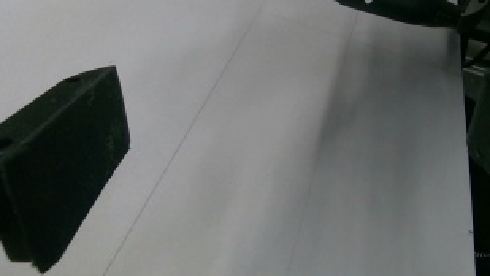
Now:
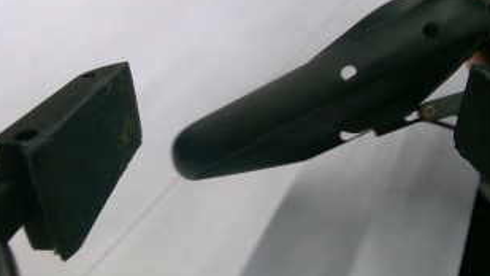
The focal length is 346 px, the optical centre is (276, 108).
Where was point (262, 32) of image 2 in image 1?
[216, 5]
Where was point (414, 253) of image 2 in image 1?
[422, 159]
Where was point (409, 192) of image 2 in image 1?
[401, 108]
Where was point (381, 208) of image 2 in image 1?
[379, 129]
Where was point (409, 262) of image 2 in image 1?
[421, 168]
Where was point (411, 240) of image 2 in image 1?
[416, 149]
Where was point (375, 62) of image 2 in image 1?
moved
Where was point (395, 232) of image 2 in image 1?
[399, 146]
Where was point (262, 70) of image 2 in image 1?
[227, 38]
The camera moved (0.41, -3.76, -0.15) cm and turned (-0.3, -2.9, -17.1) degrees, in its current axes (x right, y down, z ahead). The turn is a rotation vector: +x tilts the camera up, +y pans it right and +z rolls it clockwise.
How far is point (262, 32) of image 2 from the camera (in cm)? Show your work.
In image 1: (216, 5)
Lens distortion: small
Without the rotation = (216, 5) rotated by (0.3, 2.9, 17.1) degrees = (267, -7)
Shift in y = -7 − 32 = -39 px
Pixels from centre = -7 − 108 = -115 px
Depth = (focal length × move down − pixels from centre × move ahead) ÷ shift = (346 × (-3.76) − (-115) × (-0.15)) ÷ (-39) = (-1300.96 − 17.25) ÷ (-39) = -1318.21 ÷ (-39) = 33.8 cm
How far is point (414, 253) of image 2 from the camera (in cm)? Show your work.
In image 1: (422, 159)
Lens distortion: small
Without the rotation = (422, 159) rotated by (0.3, 2.9, 17.1) degrees = (421, 202)
Shift in y = 202 − 253 = -51 px
Pixels from centre = 202 − 108 = 94 px
Depth = (focal length × move down − pixels from centre × move ahead) ÷ shift = (346 × (-3.76) − 94 × (-0.15)) ÷ (-51) = (-1300.96 − (-14.1)) ÷ (-51) = -1286.86 ÷ (-51) = 25.2 cm
